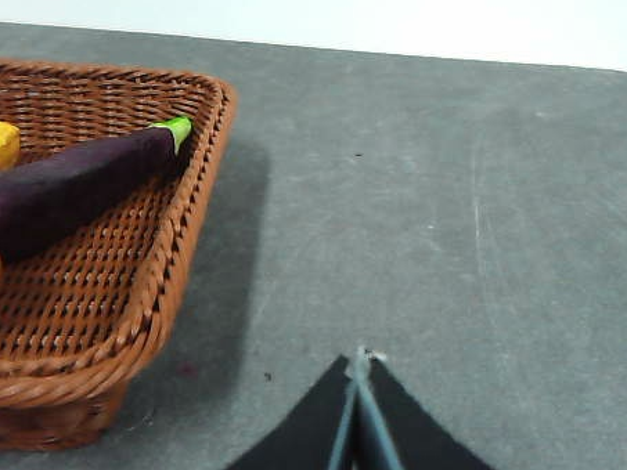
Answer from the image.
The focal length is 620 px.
1. How far apart are the purple eggplant at 61,188 and the basket at 173,238 in real space, point to point, in m? Number only.
0.081
2. What is the true 3D distance from point 355,344 to point 98,300, in m? Number only.
0.127
3. What's the depth to the basket at 173,238, in m? Number only.
0.279
4. Report the depth difference of point 370,129 with respect to the purple eggplant at 61,188. Answer in m. Number only.
0.208
5. Estimate the distance that separates point 101,143 and point 597,303. Answer in m. Number only.
0.297
